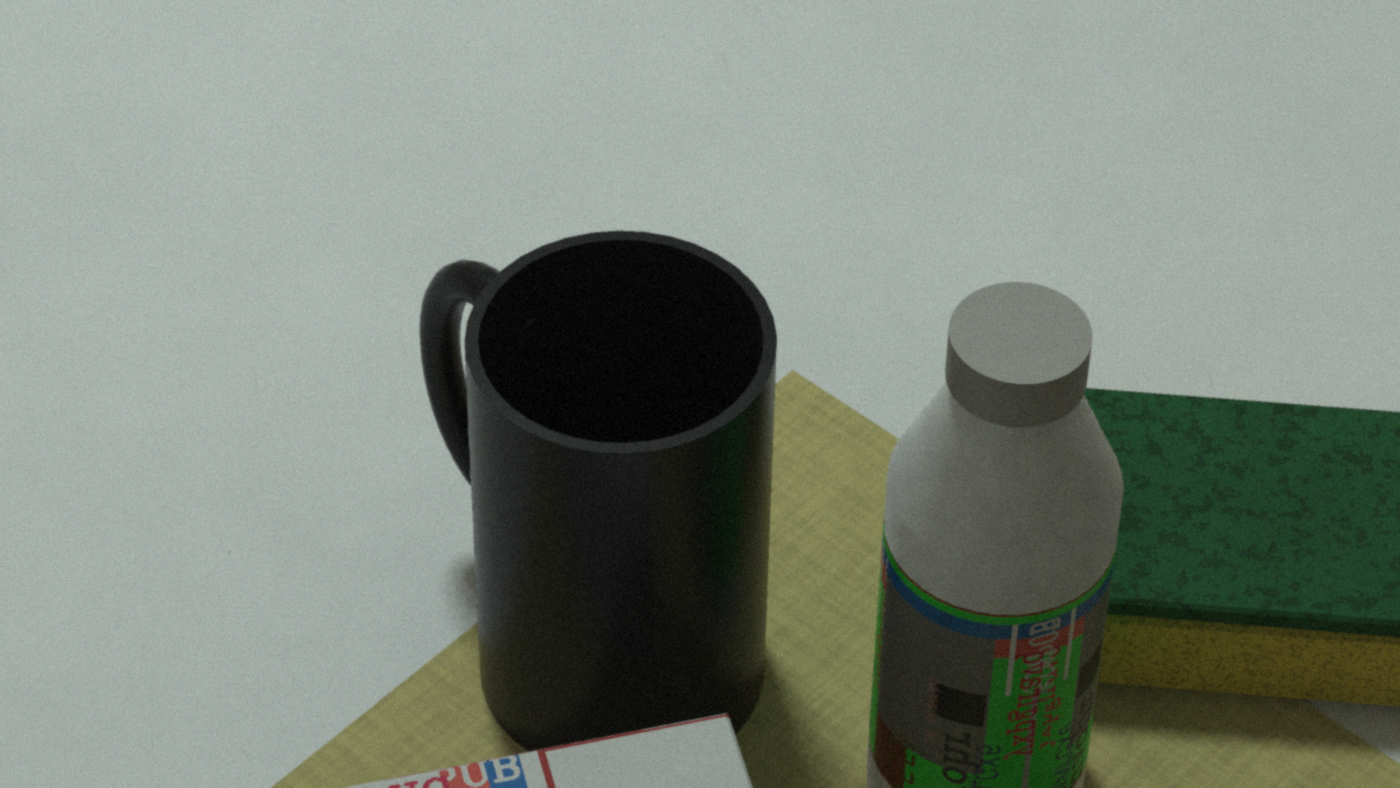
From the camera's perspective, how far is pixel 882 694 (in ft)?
2.84

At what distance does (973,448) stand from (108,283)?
305mm

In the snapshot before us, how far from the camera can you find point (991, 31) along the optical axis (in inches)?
42.89

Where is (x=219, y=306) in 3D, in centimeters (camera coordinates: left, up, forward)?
(12.7, 2.3, 100.9)

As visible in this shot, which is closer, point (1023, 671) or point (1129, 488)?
point (1023, 671)

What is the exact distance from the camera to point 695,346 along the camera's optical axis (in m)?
0.88

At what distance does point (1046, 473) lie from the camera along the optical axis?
0.80 m

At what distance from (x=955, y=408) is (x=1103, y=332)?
0.21 meters

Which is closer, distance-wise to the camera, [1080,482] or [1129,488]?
[1080,482]

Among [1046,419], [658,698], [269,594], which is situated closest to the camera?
[1046,419]

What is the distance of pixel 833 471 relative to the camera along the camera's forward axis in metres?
0.97

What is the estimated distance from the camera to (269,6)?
1093 mm

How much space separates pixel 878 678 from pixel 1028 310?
0.361 ft

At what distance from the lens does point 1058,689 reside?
845 millimetres

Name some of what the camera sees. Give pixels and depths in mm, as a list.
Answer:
- mug (606, 529): 837 mm

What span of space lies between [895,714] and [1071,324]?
0.376 feet

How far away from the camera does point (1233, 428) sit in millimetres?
938

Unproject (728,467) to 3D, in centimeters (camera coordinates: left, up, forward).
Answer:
(-0.6, -1.6, 83.7)
